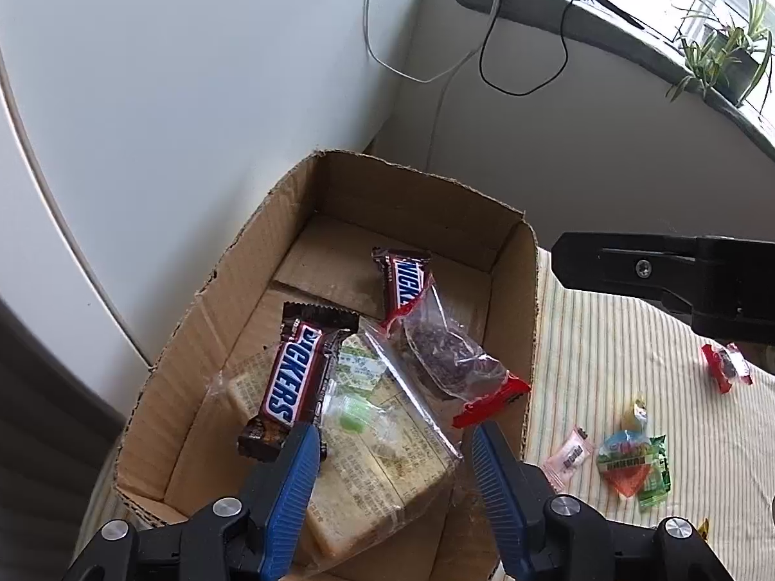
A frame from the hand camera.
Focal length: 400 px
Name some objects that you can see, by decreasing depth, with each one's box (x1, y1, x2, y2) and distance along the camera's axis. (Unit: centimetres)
clear red snack package: [701, 343, 753, 394]; 29.1 cm
Snickers chocolate bar: [372, 247, 431, 329]; 25.5 cm
clear red snack package: [596, 430, 652, 498]; 23.5 cm
green candy packet: [637, 435, 672, 511]; 23.5 cm
clear red snack package: [540, 427, 594, 493]; 23.5 cm
clear red snack package: [397, 272, 530, 429]; 20.1 cm
packaged bread: [221, 318, 460, 573]; 18.5 cm
Snickers chocolate bar: [237, 302, 359, 461]; 17.9 cm
green candy packet: [335, 392, 379, 435]; 17.3 cm

